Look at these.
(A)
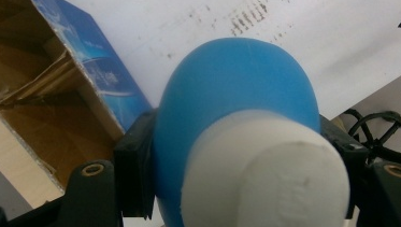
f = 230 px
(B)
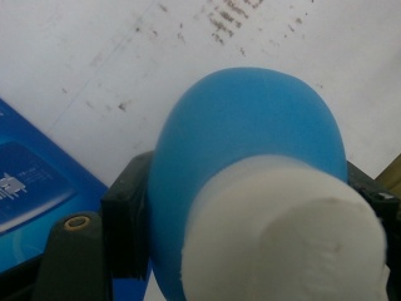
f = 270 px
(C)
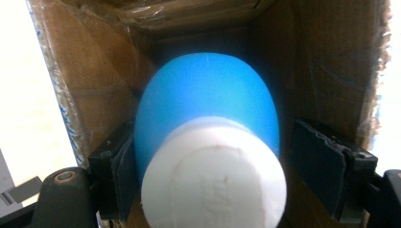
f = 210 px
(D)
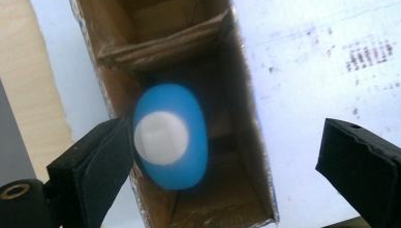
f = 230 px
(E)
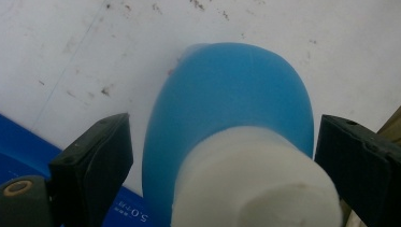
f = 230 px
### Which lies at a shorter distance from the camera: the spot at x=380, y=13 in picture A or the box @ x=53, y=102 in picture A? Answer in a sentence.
From the camera's viewpoint, the closer of the spot at x=380, y=13 in picture A and the box @ x=53, y=102 in picture A is the box @ x=53, y=102 in picture A.

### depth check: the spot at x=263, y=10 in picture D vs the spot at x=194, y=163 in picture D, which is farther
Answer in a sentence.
In terms of distance to the camera, between the spot at x=263, y=10 in picture D and the spot at x=194, y=163 in picture D the larger belongs to the spot at x=263, y=10 in picture D.

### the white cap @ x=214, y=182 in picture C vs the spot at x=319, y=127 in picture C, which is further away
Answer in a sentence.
When the white cap @ x=214, y=182 in picture C and the spot at x=319, y=127 in picture C are compared by camera distance, the farther is the spot at x=319, y=127 in picture C.

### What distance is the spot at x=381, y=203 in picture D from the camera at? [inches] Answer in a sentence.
Along the camera's viewing axis, the spot at x=381, y=203 in picture D is 2.6 in out.

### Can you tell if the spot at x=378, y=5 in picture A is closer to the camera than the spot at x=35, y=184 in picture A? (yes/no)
yes

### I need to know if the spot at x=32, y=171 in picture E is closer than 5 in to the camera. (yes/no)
no

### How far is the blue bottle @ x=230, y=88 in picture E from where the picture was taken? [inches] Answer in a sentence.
Measured from the camera, the blue bottle @ x=230, y=88 in picture E is 3.1 in away.

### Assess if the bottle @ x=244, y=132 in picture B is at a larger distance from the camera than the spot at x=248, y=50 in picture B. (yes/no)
no

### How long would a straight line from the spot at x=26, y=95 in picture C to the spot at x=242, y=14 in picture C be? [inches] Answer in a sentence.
Going straight from the spot at x=26, y=95 in picture C to the spot at x=242, y=14 in picture C covers 10.2 in.

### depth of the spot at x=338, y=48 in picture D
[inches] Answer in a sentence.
The picture puts the spot at x=338, y=48 in picture D at a depth of 12.8 in.

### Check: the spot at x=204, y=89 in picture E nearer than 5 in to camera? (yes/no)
yes

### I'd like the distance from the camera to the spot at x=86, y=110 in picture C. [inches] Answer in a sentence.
From where the picture was taken, the spot at x=86, y=110 in picture C is about 3.0 in away.

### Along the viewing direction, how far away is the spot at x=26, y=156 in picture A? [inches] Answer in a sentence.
The camera sees the spot at x=26, y=156 in picture A at a depth of 17.5 in.

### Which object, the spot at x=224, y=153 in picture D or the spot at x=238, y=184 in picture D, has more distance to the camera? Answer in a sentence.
Between the spot at x=238, y=184 in picture D and the spot at x=224, y=153 in picture D, the one that lies farther from the camera is the spot at x=224, y=153 in picture D.

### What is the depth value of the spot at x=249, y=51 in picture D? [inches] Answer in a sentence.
Along the camera's viewing axis, the spot at x=249, y=51 in picture D is 12.7 in out.

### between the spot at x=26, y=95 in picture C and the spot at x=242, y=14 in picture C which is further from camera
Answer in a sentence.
Comparing the spot at x=26, y=95 in picture C with the spot at x=242, y=14 in picture C, the object at greater depth is the spot at x=26, y=95 in picture C.

